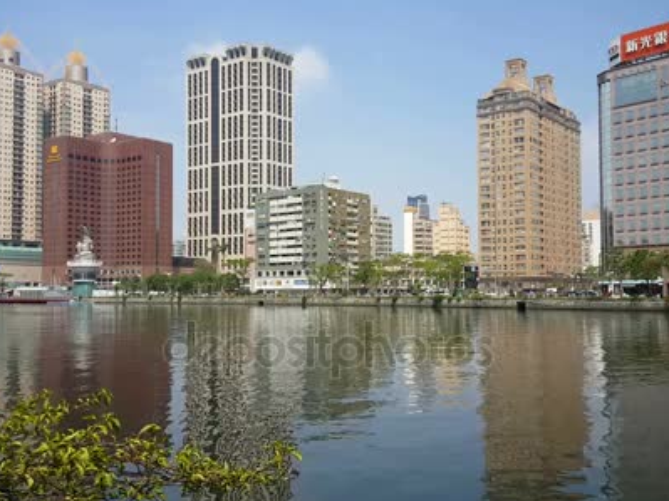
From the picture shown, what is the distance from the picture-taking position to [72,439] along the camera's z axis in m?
8.22

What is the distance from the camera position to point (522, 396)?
138ft

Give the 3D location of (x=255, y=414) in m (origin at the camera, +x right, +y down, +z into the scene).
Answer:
(-3.91, 8.15, 36.75)

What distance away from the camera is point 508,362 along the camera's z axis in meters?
58.9

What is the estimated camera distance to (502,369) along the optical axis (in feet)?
179

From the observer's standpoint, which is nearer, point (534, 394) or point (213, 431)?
point (213, 431)

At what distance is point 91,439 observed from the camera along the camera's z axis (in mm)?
9096

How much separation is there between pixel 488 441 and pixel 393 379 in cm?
1881

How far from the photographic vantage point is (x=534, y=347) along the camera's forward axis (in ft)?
236

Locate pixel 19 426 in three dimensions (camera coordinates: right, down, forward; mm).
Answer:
(-3864, 2160, 9072)

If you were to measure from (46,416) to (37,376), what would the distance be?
4746cm

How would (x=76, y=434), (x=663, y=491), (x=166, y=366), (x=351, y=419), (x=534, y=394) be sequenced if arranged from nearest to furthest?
(x=76, y=434) → (x=663, y=491) → (x=351, y=419) → (x=534, y=394) → (x=166, y=366)

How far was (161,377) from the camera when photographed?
50944 mm

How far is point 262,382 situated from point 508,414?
17602 mm

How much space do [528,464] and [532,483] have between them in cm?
229

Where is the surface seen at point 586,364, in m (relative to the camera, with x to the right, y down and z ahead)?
(19.54, 8.88, 57.85)

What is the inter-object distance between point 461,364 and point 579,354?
13.7 m

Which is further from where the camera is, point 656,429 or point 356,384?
point 356,384

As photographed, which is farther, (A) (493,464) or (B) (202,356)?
(B) (202,356)

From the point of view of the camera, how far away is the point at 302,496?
78.1ft

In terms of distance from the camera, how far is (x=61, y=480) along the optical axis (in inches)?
336

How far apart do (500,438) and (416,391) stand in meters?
13.2

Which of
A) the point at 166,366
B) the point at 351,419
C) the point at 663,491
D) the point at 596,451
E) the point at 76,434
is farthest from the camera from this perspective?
the point at 166,366
